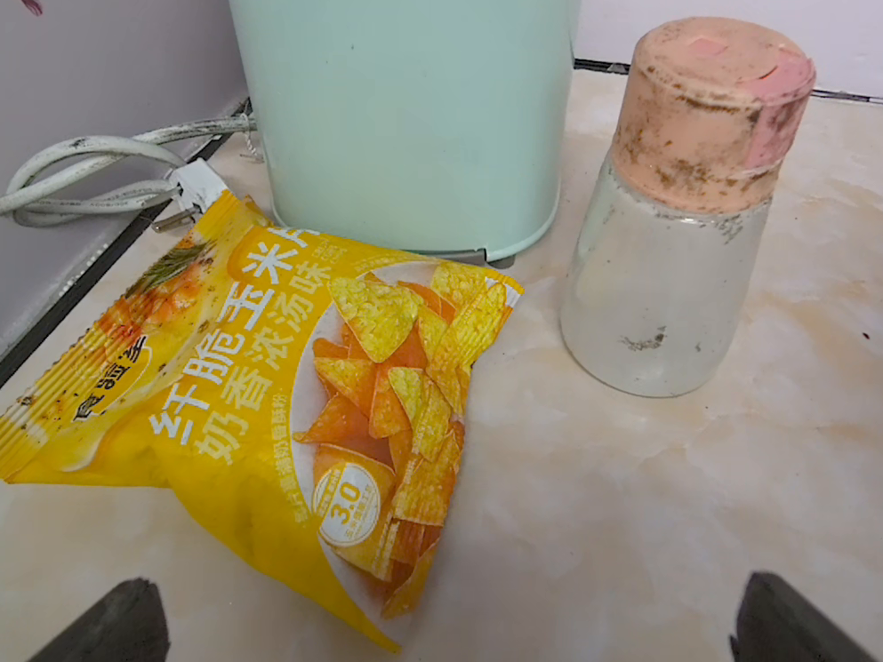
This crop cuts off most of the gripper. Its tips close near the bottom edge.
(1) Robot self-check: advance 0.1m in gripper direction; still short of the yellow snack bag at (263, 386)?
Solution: nope
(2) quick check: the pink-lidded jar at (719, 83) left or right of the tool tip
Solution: right
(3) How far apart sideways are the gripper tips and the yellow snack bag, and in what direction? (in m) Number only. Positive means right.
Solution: -0.051
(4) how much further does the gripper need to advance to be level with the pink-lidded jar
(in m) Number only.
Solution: 0.096
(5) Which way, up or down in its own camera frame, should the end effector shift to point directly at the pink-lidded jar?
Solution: up
